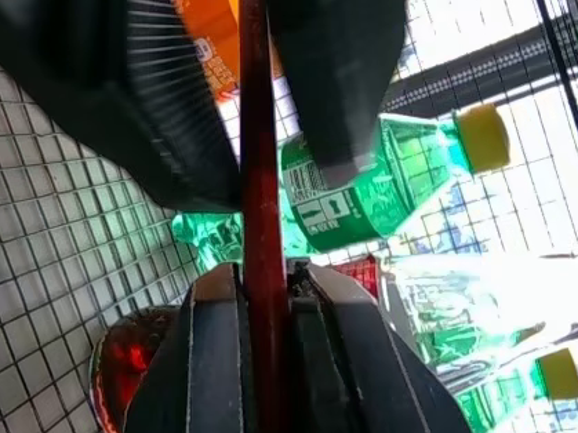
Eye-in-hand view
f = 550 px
(1) Report the longest visible dimension of the cap at column 480, row 124. [meters] Answer in JSON.
Solution: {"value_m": 0.028}
(2) To grasp the cap at column 480, row 124, what opening width is needed in meters? Answer in JSON.
Solution: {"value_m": 0.018}
(3) the depth at the cap at column 480, row 124 in meters? Answer in JSON.
Solution: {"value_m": 0.228}
